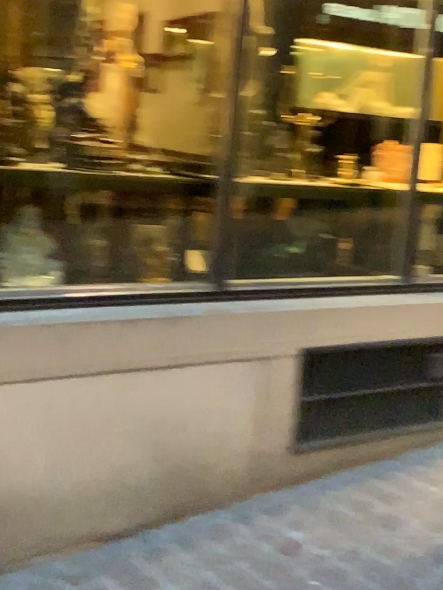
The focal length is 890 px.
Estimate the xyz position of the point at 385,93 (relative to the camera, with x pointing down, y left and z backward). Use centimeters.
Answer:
(-75, -61, -325)

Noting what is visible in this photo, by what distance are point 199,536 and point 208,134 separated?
111 cm

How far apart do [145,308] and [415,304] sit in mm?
961

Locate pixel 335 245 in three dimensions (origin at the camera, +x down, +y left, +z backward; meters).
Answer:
(-0.17, -0.40, -3.12)

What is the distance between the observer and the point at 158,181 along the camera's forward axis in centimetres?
257

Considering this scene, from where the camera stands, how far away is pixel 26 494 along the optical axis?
230 centimetres

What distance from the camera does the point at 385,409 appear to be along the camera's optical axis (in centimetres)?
292

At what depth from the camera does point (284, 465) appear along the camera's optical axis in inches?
108

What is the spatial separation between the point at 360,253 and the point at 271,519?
1.00 m

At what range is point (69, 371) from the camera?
7.53 feet

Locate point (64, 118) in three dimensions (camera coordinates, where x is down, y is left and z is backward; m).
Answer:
(-0.53, 0.47, -2.66)

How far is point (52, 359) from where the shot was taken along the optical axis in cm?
226

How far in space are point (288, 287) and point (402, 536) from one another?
790mm

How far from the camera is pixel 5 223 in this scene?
2.22 metres

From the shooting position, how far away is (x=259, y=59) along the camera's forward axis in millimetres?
2898

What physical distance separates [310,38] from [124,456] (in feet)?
5.15

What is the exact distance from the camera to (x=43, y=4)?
2.73 m
